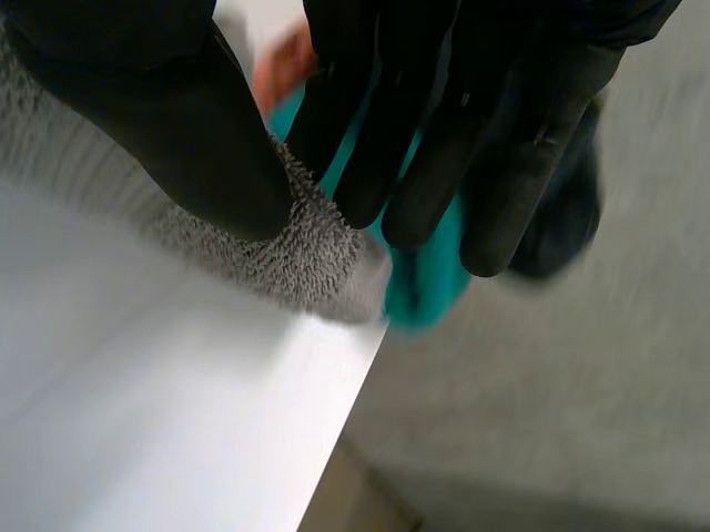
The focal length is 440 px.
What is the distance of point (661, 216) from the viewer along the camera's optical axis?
63.2 cm

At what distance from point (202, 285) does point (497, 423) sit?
0.961m

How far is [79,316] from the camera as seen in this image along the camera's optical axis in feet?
0.530

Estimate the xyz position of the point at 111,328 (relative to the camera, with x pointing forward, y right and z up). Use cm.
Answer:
(16.9, -9.3, -2.6)

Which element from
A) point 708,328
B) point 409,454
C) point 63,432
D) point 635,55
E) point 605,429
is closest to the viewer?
point 63,432

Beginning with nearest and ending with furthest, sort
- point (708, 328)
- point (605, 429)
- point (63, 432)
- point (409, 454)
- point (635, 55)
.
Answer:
point (63, 432)
point (635, 55)
point (708, 328)
point (605, 429)
point (409, 454)

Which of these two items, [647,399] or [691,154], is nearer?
[691,154]

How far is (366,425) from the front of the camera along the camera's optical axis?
47.38 inches

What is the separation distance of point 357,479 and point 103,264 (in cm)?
142.8

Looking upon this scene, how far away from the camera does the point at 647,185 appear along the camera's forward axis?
0.616 m

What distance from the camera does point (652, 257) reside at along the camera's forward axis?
26.31 inches

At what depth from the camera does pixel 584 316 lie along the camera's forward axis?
0.765m

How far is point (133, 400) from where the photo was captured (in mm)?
173

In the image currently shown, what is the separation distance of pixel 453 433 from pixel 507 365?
297 mm

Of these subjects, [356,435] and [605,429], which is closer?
[605,429]

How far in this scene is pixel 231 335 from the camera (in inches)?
8.22

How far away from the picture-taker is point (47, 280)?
0.512 ft

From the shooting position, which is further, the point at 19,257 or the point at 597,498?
the point at 597,498

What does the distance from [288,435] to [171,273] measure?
10.5 cm

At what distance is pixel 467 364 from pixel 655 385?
33.6cm

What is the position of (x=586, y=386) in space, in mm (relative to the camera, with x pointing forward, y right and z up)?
(845, 458, -241)

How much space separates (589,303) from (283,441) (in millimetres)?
685

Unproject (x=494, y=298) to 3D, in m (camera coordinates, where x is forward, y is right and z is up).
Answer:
(0.812, 0.266, -0.067)
